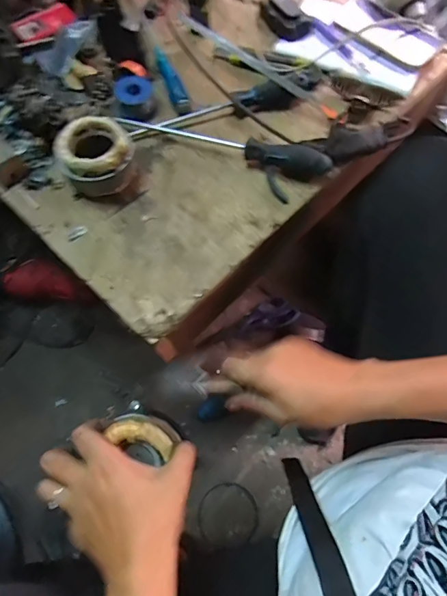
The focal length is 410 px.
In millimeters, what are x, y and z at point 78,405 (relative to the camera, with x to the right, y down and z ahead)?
(-269, 199, 762)

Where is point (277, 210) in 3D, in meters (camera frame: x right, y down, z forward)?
(0.070, -0.112, 0.527)

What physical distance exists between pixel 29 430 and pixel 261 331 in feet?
1.52

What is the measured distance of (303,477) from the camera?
0.46m

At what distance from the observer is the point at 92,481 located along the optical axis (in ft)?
1.08

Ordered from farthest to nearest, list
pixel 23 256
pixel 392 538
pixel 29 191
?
pixel 23 256 → pixel 29 191 → pixel 392 538

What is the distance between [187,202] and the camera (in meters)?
0.54

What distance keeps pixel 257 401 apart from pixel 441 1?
2.534 feet

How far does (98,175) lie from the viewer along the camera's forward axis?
1.651 ft

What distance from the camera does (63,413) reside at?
0.76 meters

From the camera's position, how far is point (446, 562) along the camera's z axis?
0.673 feet

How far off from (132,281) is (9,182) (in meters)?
0.22

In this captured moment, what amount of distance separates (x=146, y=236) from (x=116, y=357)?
0.35m

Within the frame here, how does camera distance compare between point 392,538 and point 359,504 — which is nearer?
point 392,538

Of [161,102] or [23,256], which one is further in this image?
[23,256]

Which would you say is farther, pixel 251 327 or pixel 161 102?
pixel 251 327

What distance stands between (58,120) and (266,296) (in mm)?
480

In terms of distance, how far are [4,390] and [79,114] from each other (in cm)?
51.9

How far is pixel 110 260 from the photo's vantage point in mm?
502

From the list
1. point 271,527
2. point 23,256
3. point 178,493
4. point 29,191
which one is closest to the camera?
point 178,493

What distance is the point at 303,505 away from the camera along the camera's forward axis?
1.258ft

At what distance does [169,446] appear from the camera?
1.221ft

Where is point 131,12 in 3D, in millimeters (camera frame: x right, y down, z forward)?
(-150, -467, 674)
